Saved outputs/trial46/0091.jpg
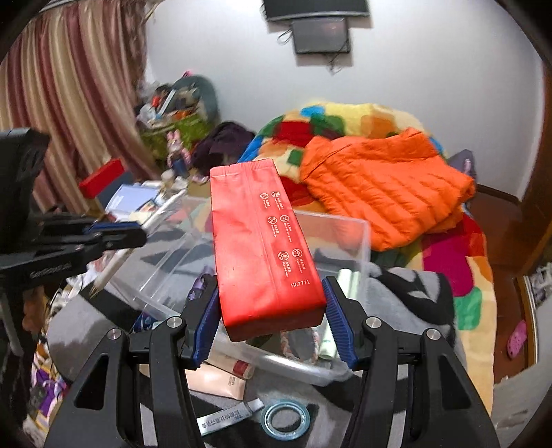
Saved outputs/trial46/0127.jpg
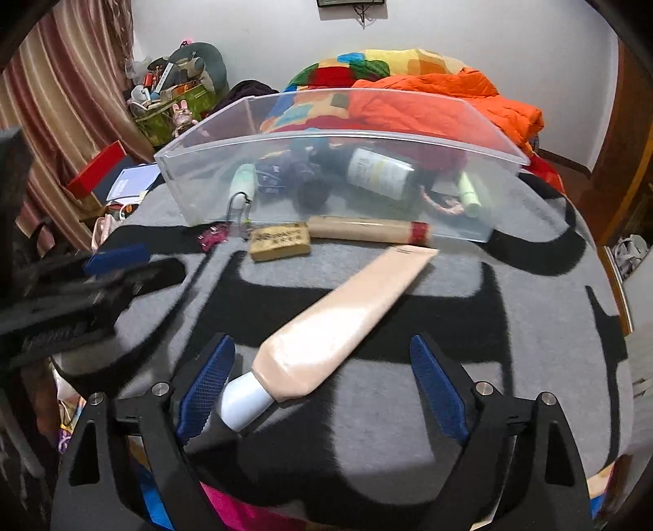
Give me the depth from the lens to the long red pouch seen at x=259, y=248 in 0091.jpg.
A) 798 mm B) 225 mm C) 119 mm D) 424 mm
C
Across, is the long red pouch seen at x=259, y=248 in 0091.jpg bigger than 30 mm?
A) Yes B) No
A
